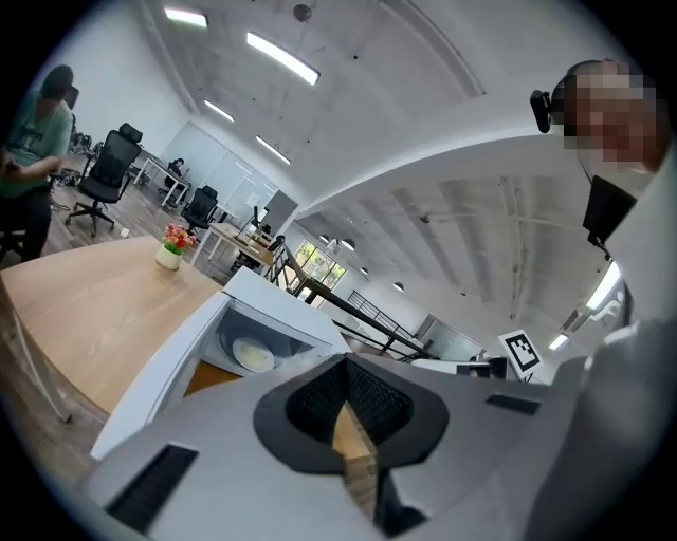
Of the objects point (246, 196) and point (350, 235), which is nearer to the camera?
point (246, 196)

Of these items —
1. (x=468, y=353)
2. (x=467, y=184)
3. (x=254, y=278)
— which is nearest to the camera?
(x=254, y=278)

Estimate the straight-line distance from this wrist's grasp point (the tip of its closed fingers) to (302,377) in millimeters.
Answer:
46

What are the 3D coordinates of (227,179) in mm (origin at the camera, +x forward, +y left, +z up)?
(3743, 3335, 2793)

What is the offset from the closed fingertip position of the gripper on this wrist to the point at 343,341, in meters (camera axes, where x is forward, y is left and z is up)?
(0.450, -0.001, -0.199)

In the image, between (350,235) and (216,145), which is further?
(350,235)

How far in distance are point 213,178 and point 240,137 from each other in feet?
4.781

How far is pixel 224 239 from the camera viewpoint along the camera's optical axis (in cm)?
174.4

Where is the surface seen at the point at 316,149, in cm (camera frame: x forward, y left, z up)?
(350.5, 62.3, 321.0)

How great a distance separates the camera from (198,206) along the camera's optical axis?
2.284m

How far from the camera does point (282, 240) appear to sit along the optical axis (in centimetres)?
300.2

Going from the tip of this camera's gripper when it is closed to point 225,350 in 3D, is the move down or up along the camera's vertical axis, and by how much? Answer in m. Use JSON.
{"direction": "down", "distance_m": 0.184}

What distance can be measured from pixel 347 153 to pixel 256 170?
291.1 centimetres

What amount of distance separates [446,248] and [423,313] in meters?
3.417

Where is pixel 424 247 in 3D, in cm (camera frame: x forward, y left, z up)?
(444.5, -250.9, 76.7)

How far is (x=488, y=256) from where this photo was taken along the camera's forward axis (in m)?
2.910

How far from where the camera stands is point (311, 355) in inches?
18.40

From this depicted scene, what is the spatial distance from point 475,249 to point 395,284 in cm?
355.5

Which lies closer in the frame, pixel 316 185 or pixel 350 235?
pixel 316 185

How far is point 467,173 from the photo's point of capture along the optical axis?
2.328ft

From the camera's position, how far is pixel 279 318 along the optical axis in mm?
408

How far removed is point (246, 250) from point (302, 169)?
4022 mm

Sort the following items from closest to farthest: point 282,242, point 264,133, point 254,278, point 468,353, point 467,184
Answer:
point 254,278 < point 467,184 < point 282,242 < point 264,133 < point 468,353

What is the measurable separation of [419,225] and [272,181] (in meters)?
4.473

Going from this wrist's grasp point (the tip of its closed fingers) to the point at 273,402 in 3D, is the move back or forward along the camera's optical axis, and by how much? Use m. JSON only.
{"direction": "back", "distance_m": 0.057}

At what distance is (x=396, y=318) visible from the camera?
6276 mm

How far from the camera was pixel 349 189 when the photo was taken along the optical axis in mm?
1896
